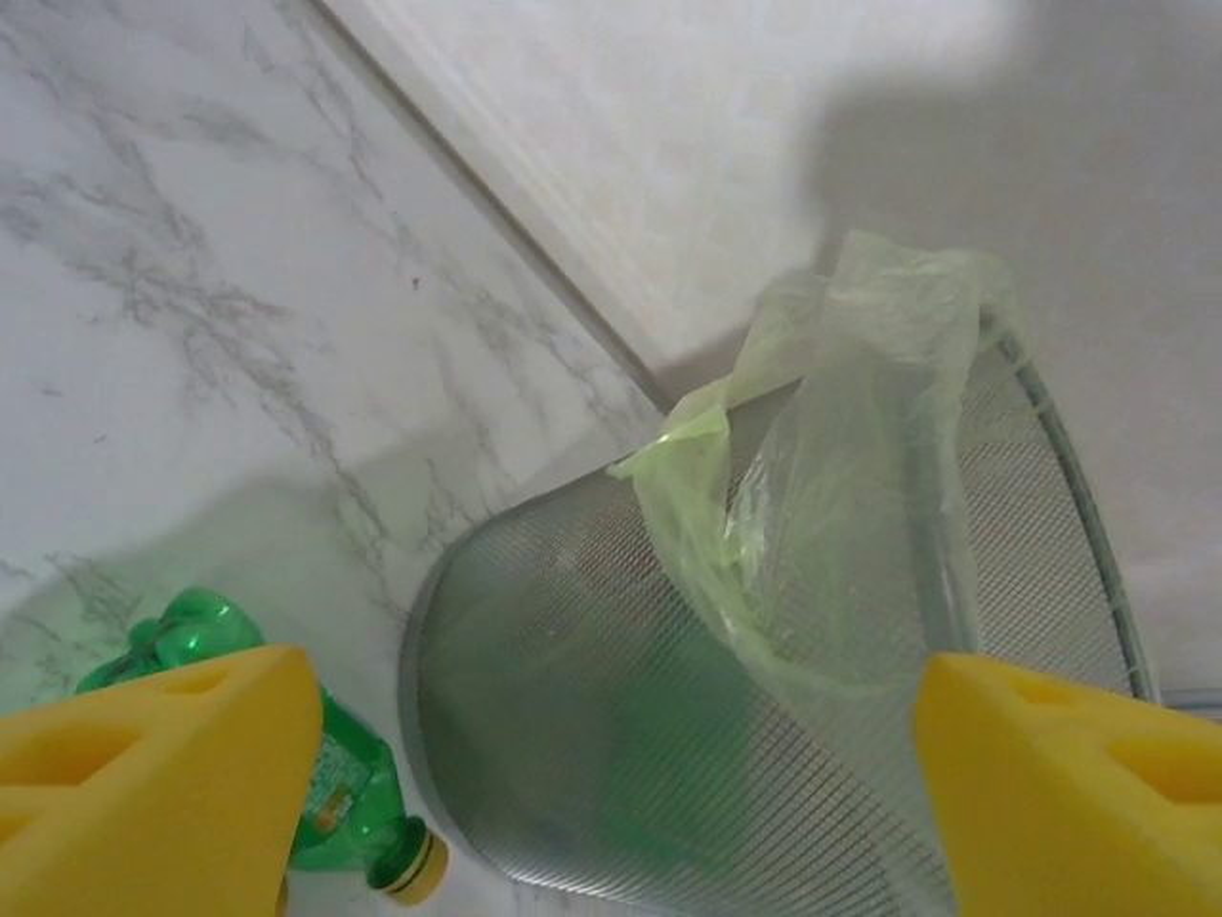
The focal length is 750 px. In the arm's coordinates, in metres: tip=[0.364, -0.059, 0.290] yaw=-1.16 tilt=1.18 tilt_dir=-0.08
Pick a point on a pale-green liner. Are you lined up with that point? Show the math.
Pale-green liner: pixel (841, 383)
Where the gripper would land if it went straight down: (29, 753)
Offset right in the image ≈ 0.108 m
Offset up in the image ≈ 0.097 m
Image right, in the arm's axes = (cos(yaw), sin(yaw)) = (cos(-1.16), sin(-1.16)) = (0.399, -0.917)
Image up, in the arm's axes = (-sin(yaw), cos(yaw)) = (0.917, 0.399)
Move = offset right · image right + offset up · image up = 0.108 · (0.399, -0.917) + 0.097 · (0.917, 0.399) = (0.132, -0.060) m
Target = tip + move = (0.364, -0.059) + (0.132, -0.060) = (0.496, -0.119) m
Length of the move = √(0.132² + (-0.060)²) = 0.145 m
Lined up (within 0.02 m)? 0.145 ≥ 0.02, so no
